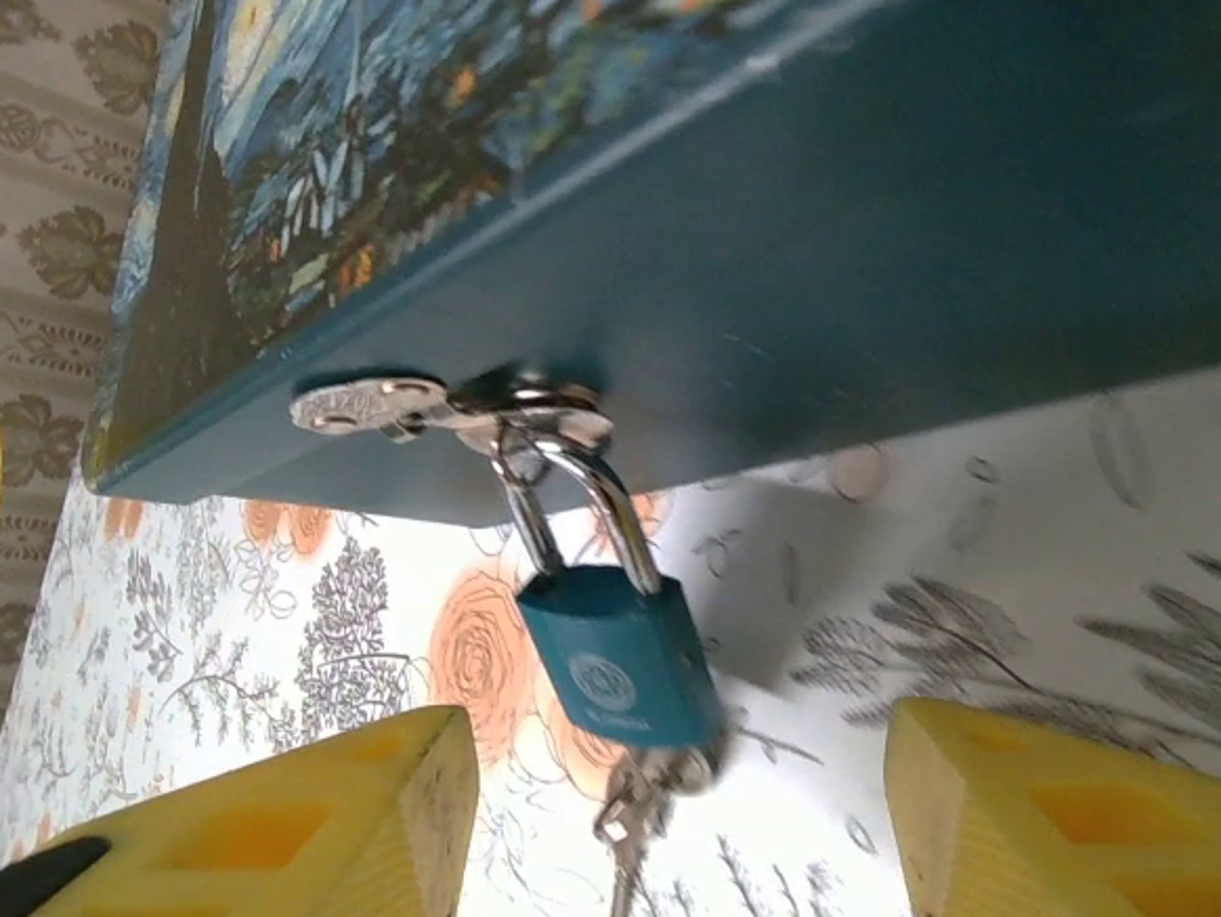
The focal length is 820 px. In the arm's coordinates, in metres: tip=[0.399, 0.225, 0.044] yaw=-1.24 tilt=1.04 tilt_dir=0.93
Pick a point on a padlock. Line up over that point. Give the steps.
Padlock: pixel (611, 628)
Where the gripper would land: (826, 734)
Error right in the picture: about -0.011 m
Error up in the picture: about 0.013 m
Picture right, in the arm's axes = (cos(yaw), sin(yaw)) = (cos(-1.24), sin(-1.24)) = (0.325, -0.946)
Picture up, in the arm's axes = (-sin(yaw), cos(yaw)) = (0.946, 0.325)
Move = error right * picture right + error up * picture up = -0.011 * (0.325, -0.946) + 0.013 * (0.946, 0.325) = (0.009, 0.015) m
Goal = tip + move = (0.399, 0.225) + (0.009, 0.015) = (0.408, 0.240) m
Length of the move = sqrt(0.009^2 + 0.015^2) = 0.017 m
Lined up already (within 0.02 m)? 0.017 < 0.02, so yes
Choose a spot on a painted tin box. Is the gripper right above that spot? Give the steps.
Painted tin box: pixel (798, 187)
Where the gripper would land: (826, 734)
Error right in the picture: about 0.044 m, ignoring height (the point only appears left of the landing spot because of the viewpoint)
Error up in the picture: about 0.033 m
Picture right, in the arm's axes = (cos(yaw), sin(yaw)) = (cos(-1.24), sin(-1.24)) = (0.325, -0.946)
Picture up, in the arm's axes = (-sin(yaw), cos(yaw)) = (0.946, 0.325)
Move = error right * picture right + error up * picture up = 0.044 * (0.325, -0.946) + 0.033 * (0.946, 0.325) = (0.046, -0.031) m
Goal = tip + move = (0.399, 0.225) + (0.046, -0.031) = (0.445, 0.194) m
Length of the move = sqrt(0.046^2 + (-0.031)^2) = 0.055 m
Lined up (within 0.02 m)? 0.055 >= 0.02, so no
